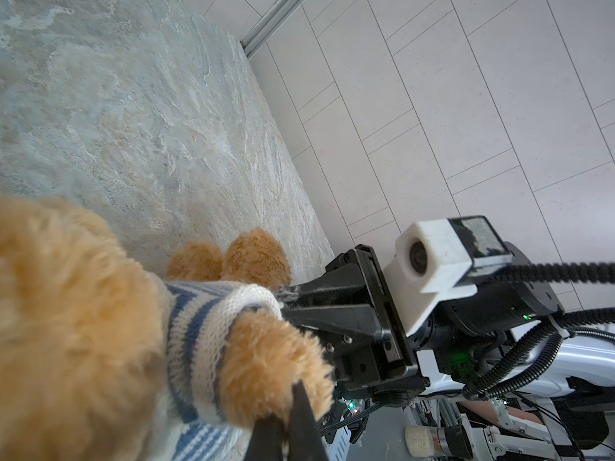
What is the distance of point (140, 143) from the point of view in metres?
0.31

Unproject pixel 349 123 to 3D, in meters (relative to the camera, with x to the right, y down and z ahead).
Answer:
(0.106, -0.259, 0.707)

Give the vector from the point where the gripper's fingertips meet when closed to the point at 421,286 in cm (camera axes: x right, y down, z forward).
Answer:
(7.5, -2.5, 6.4)

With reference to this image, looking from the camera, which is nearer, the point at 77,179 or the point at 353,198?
the point at 77,179

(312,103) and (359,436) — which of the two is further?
(312,103)

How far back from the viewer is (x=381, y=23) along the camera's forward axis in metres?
0.65

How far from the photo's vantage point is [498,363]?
0.710ft

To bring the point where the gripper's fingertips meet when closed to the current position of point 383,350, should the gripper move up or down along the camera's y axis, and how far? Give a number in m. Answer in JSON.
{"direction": "down", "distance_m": 0.026}

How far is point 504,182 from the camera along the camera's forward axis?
62.4 cm

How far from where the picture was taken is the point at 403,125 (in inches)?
26.33

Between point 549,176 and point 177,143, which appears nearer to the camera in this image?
point 177,143

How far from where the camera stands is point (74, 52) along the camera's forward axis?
28.1 cm

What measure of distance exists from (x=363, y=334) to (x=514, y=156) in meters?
0.63

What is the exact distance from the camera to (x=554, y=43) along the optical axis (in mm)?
563

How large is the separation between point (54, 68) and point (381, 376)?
413mm

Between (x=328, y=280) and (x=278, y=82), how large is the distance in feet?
2.33

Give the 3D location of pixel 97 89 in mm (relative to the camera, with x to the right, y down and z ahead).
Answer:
(-245, -153, 287)

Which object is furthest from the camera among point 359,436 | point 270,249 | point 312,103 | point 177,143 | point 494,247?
point 312,103

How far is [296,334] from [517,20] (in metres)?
0.76

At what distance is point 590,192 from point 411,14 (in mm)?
509

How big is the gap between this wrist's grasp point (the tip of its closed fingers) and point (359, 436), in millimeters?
499

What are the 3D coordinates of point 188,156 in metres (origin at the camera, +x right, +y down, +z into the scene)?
(-0.178, -0.102, 0.374)

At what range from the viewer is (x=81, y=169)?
0.781ft

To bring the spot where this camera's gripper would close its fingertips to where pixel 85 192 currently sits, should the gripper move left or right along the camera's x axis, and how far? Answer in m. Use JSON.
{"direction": "left", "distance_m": 0.207}

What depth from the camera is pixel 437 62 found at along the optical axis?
627 millimetres

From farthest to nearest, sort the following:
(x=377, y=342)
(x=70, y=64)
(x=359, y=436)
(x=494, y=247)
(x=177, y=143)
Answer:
(x=359, y=436), (x=177, y=143), (x=70, y=64), (x=377, y=342), (x=494, y=247)

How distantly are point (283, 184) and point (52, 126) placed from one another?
1.369ft
